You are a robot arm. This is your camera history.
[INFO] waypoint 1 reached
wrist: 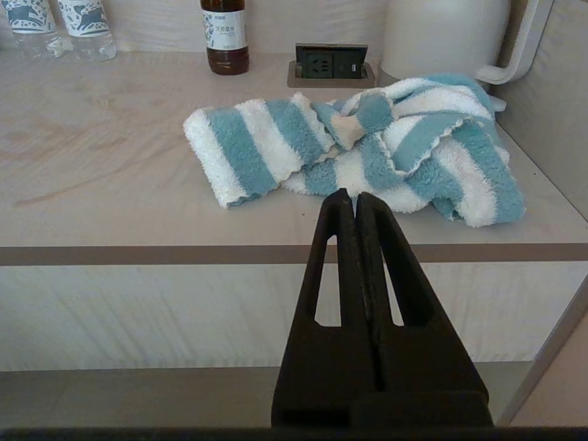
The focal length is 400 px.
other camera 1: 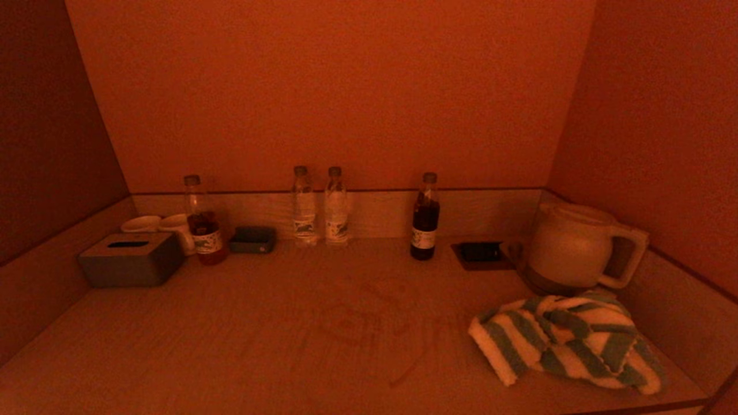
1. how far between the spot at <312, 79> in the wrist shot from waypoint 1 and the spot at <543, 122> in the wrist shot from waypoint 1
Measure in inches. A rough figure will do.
around 15 inches
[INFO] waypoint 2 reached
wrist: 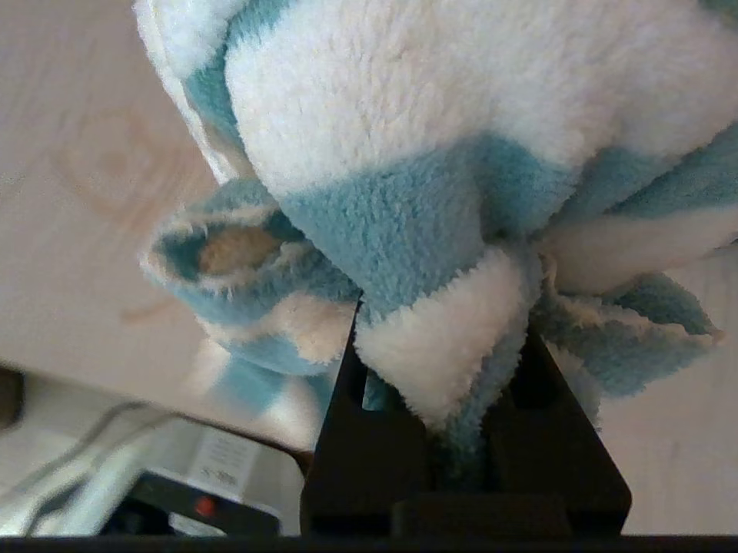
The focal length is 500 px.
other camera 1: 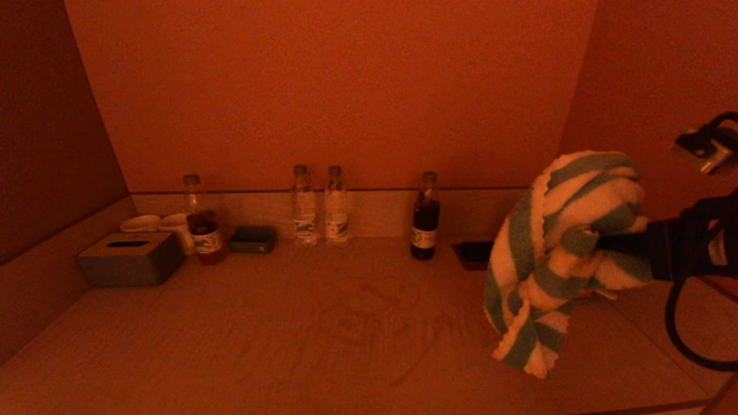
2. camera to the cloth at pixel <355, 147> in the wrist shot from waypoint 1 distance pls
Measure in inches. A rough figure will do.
around 15 inches
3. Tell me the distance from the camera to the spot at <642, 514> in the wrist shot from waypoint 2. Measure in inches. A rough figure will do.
around 13 inches
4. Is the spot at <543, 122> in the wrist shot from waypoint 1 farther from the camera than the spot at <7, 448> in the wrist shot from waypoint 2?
nope
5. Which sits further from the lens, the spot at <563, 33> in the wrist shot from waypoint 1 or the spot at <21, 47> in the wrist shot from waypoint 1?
the spot at <21, 47> in the wrist shot from waypoint 1
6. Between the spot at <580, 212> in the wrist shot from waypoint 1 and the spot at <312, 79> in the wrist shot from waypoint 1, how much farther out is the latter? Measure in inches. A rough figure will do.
around 12 inches
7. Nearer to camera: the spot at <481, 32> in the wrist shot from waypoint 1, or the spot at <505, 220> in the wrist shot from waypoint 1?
the spot at <505, 220> in the wrist shot from waypoint 1
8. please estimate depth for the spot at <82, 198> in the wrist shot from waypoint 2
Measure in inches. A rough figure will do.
around 17 inches
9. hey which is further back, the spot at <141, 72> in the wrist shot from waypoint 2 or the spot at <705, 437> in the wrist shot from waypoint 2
the spot at <141, 72> in the wrist shot from waypoint 2
